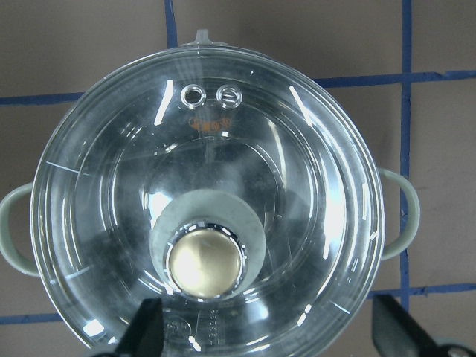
After a horizontal mirror of the image, is the lid located at 197,226 found to the left or right of the pot handle located at 27,267?
Answer: left
If the pot handle located at 27,267 were nudged slightly to the right from the camera's view, would the pot handle located at 27,267 and the lid located at 197,226 end up closer together or further apart?
Answer: closer together
